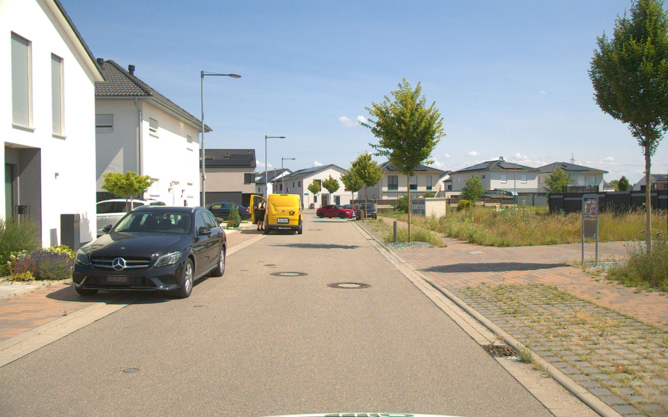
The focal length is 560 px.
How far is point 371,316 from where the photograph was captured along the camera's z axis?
7.84m

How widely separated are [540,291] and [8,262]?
34.2ft

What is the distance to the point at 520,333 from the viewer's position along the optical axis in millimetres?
6627

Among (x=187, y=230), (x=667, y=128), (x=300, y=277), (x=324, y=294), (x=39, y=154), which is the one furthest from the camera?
(x=39, y=154)

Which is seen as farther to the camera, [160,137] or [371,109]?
[160,137]

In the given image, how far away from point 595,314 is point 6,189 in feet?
43.5

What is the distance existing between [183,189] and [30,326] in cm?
2488

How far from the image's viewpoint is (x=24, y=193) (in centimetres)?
1555

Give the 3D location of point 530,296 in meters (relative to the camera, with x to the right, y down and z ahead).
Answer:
(3.07, 1.41, 9.02)

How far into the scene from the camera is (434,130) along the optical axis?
795 inches

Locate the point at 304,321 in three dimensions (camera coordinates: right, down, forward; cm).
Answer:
(-45, 145, 728)

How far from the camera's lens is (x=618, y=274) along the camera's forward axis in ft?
35.0

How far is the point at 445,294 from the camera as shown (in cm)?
984

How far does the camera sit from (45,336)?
21.2ft

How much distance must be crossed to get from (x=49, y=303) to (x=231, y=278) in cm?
399

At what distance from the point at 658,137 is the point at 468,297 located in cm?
693

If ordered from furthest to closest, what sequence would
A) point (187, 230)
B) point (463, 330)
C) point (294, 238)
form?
point (294, 238) → point (187, 230) → point (463, 330)

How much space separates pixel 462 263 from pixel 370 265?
7.80ft

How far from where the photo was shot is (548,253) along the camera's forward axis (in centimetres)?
1623

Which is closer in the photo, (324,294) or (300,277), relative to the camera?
(324,294)

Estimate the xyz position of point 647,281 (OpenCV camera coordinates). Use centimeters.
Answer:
(537, 127, 979)

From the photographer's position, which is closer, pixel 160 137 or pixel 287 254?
pixel 287 254

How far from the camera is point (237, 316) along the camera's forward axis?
7.80m
